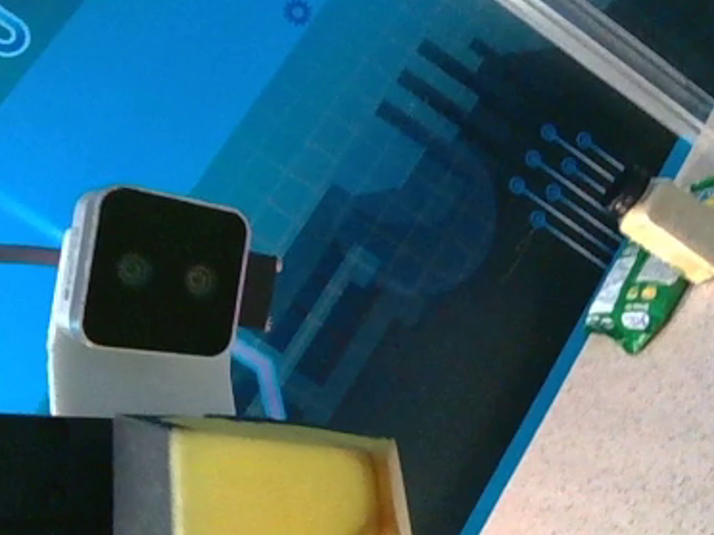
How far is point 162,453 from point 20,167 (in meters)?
0.672

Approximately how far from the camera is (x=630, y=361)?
0.622 metres

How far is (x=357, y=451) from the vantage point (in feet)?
0.425

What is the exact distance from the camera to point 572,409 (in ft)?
2.188

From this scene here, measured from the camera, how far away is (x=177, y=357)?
20.7cm

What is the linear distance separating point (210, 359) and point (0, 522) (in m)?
0.068

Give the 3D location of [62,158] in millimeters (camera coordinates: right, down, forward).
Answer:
(-283, -105, 742)

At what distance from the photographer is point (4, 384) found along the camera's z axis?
69.4 centimetres

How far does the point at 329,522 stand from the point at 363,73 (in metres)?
0.728

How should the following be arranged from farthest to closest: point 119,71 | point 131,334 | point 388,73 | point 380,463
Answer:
point 388,73, point 119,71, point 131,334, point 380,463

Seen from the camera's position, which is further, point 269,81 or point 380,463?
point 269,81

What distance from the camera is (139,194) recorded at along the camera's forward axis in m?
0.194

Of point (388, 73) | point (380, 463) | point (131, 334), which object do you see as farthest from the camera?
point (388, 73)

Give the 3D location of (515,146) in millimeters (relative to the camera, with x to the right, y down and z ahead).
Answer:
(175, -132, 826)

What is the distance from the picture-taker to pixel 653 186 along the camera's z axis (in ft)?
1.837

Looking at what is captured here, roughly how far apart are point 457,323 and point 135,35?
1.437ft

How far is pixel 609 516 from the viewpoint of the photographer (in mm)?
512

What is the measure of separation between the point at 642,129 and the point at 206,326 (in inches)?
30.37

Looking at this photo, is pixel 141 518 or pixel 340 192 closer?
pixel 141 518

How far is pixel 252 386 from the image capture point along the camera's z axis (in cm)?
74.0

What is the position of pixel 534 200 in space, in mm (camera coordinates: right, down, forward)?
(195, -73, 821)
